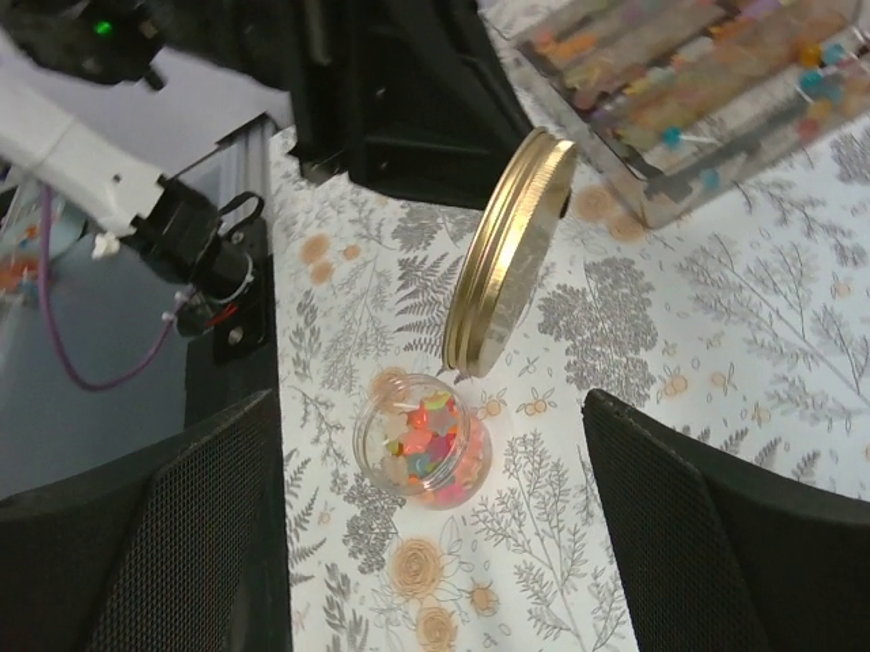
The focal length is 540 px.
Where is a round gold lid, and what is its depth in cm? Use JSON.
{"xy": [526, 204], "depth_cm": 14.7}
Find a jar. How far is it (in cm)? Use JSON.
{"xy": [422, 447], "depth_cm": 36.9}
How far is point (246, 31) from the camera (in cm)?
20.3
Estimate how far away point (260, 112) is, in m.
0.780
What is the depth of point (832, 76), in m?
0.402
